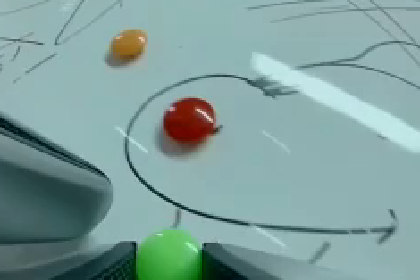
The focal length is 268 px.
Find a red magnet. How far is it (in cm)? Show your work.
Location: (188, 123)
Edge pixels: (170, 141), (208, 103)
Apparent span = √((208 − 170)² + (141 − 103)²) = 54 px
True span ≈ 2.9 cm
Depth = focal length × true span / apparent span = 268 × 2.9 / 54 = 14.4 cm
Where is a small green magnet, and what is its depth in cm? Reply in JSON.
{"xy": [168, 259], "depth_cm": 10.2}
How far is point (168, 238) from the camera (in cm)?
10.6
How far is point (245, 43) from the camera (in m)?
0.183
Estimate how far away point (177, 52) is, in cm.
18.9
